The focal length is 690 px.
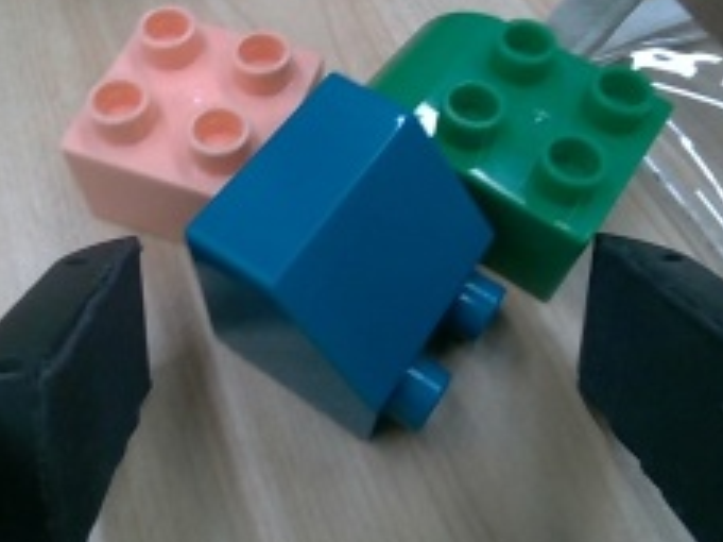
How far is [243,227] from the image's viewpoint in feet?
0.264

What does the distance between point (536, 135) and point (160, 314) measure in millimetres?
64

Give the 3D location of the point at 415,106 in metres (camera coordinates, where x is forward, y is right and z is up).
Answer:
(0.107, 0.008, 0.025)

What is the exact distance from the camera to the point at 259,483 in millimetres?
98

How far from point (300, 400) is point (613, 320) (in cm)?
4.5

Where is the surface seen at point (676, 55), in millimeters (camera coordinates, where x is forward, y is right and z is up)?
(139, 62, 43)

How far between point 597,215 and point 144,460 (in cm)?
7.1

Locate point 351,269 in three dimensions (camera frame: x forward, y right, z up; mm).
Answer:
(84, -1, 0)

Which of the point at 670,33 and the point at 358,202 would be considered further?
the point at 670,33

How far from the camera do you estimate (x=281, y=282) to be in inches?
3.06

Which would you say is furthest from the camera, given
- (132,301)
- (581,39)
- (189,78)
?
(581,39)

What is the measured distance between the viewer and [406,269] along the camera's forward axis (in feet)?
0.292

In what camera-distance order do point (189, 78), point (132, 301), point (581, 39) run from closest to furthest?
point (132, 301) < point (189, 78) < point (581, 39)

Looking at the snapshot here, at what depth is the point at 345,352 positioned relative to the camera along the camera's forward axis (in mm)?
84

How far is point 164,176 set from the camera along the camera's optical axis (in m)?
0.097

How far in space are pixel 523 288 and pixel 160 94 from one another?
65mm

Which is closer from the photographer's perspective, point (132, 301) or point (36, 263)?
point (132, 301)

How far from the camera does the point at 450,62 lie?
11.1cm

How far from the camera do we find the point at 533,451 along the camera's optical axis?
0.103m

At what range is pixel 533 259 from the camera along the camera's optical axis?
10.6cm

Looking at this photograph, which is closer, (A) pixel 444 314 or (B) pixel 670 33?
(A) pixel 444 314

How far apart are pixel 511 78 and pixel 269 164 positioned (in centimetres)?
4.5

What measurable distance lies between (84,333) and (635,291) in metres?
0.059
